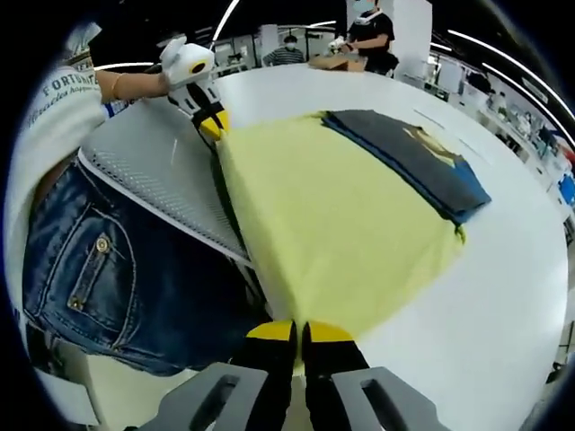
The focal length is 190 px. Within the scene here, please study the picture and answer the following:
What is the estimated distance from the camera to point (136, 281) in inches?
4.19

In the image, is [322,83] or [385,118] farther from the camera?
[322,83]

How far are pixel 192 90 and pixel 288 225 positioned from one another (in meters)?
0.282

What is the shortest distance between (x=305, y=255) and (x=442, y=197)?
0.661 ft

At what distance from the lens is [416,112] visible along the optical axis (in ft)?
1.344

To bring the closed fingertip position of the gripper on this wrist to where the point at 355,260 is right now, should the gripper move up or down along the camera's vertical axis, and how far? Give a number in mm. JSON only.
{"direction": "up", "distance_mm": 31}

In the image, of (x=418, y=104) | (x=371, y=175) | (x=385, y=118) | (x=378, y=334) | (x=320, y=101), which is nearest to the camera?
(x=378, y=334)

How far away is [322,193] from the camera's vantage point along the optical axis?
0.205 metres

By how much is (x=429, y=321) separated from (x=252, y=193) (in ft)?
0.686

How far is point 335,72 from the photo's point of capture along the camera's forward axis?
0.828 metres

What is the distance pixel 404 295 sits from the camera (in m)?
0.134

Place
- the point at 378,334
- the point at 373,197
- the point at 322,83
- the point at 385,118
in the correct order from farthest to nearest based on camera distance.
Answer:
1. the point at 322,83
2. the point at 385,118
3. the point at 373,197
4. the point at 378,334

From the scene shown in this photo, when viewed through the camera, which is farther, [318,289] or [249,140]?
[249,140]

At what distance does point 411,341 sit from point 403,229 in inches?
4.33

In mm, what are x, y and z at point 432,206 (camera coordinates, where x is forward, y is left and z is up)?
(196, -172, 33)

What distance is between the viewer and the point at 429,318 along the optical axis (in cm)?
12.2

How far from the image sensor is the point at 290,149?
0.262 m

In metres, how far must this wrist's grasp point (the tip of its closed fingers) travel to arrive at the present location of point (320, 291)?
0.015

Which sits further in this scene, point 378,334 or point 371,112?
point 371,112

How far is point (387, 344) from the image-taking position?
116mm

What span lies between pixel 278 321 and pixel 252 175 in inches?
6.73

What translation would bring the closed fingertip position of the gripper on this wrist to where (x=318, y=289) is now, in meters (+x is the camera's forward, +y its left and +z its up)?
(0.008, -0.004, 0.013)

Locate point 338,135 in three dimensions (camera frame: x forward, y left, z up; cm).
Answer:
(28.9, -7.0, 16.5)

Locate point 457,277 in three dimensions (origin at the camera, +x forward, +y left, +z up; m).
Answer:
(0.139, -0.163, -0.046)

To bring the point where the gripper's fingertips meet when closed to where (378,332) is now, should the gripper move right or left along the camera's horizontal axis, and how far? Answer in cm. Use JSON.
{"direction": "right", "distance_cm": 5.1}

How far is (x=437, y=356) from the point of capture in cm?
10.1

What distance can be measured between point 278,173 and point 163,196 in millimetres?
141
